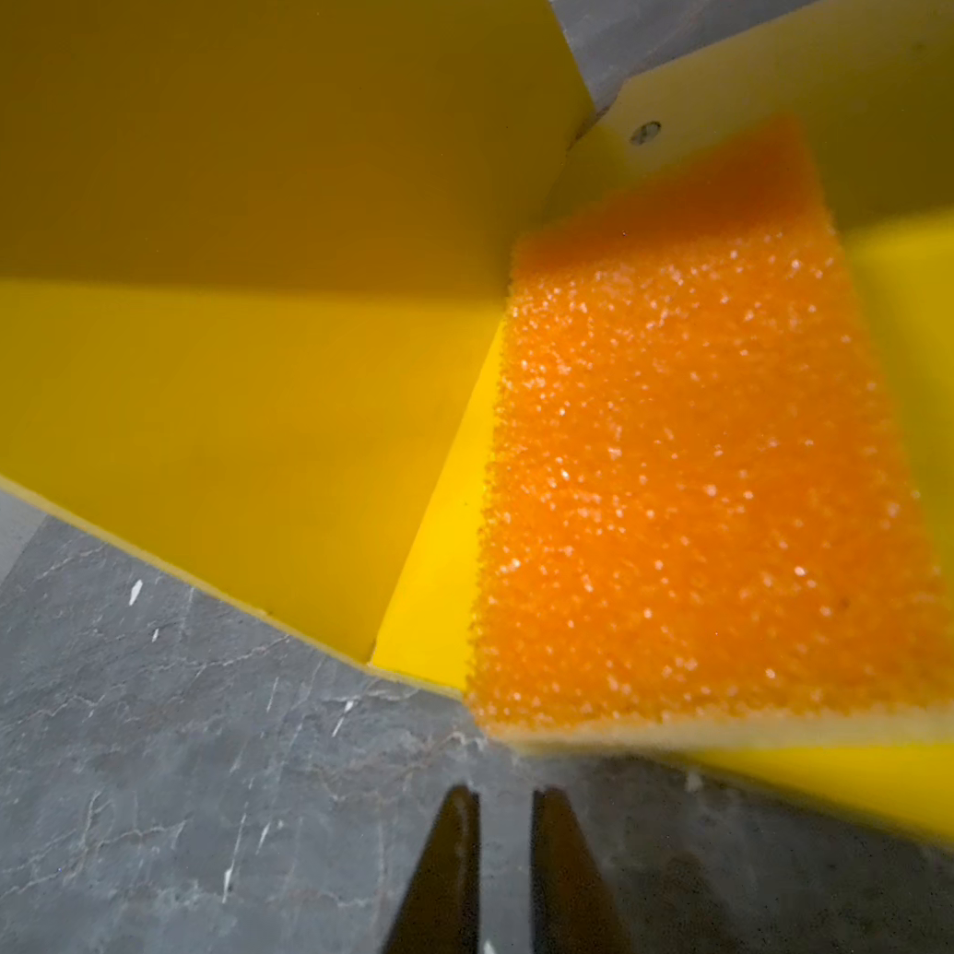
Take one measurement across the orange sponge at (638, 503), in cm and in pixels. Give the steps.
Actual size ≈ 6.9 cm
Endpoints: (481, 552), (895, 424)
Apparent size = √((895 - 481)² + (552 - 424)²) = 433 px
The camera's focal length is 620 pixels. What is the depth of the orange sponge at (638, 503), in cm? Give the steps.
Depth = focal length · actual size / apparent size = 620 · 6.9 / 433 = 9.9 cm
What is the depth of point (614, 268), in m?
0.137
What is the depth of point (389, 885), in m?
0.127
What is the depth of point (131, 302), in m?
0.104
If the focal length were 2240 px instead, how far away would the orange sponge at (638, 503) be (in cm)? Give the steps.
Depth = focal length · actual size / apparent size = 2240 · 6.9 / 433 = 35.7 cm
